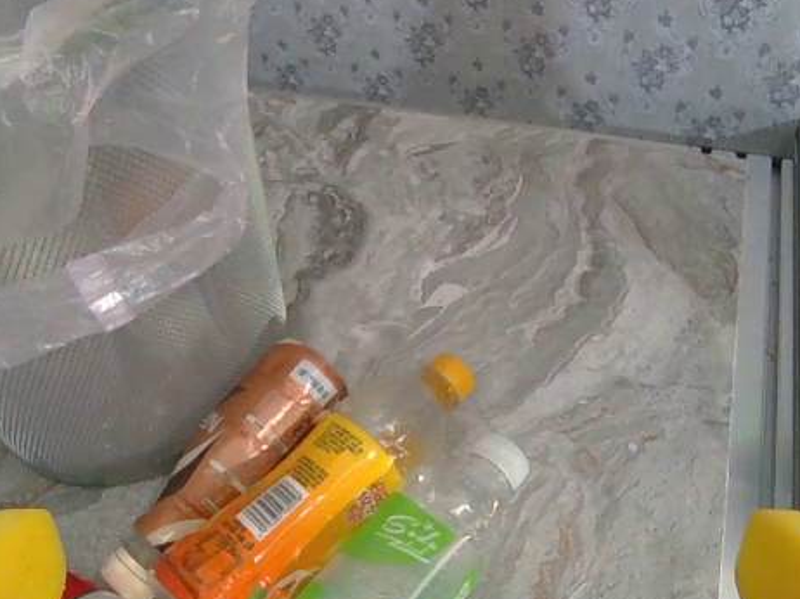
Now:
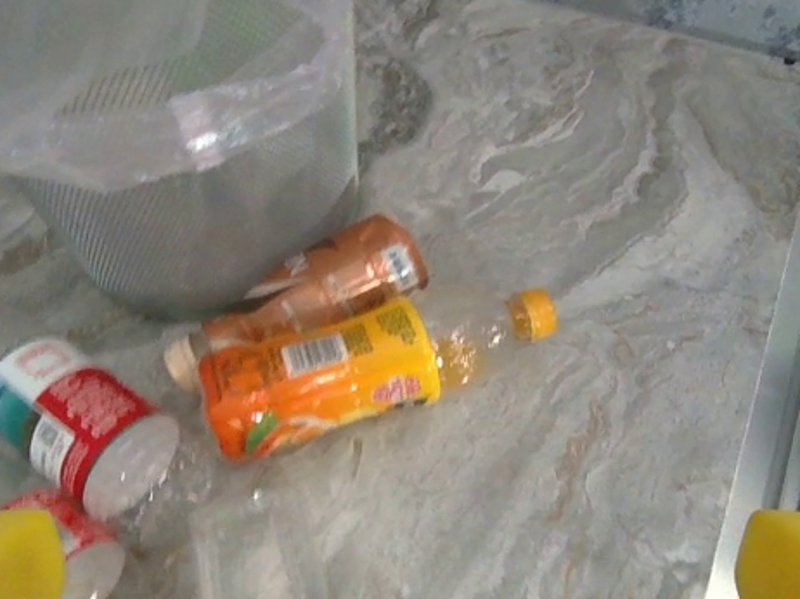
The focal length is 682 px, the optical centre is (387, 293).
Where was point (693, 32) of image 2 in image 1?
[613, 131]
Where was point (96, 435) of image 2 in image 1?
out of view
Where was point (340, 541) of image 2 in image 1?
out of view
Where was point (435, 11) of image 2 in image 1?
[364, 134]
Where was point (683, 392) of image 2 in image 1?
[652, 497]
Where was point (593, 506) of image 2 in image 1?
out of view
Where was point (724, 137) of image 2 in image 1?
[656, 229]
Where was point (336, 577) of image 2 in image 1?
out of view
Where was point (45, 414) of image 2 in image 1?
out of view
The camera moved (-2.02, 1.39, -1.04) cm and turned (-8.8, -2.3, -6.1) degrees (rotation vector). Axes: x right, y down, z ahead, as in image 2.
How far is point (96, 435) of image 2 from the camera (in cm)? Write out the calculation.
Same point in image 1: out of view, so can't triangulate
Depth by eye ≈ 34.0 cm
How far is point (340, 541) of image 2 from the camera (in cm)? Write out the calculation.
Same point in image 1: out of view, so can't triangulate
Depth by eye ≈ 36.6 cm
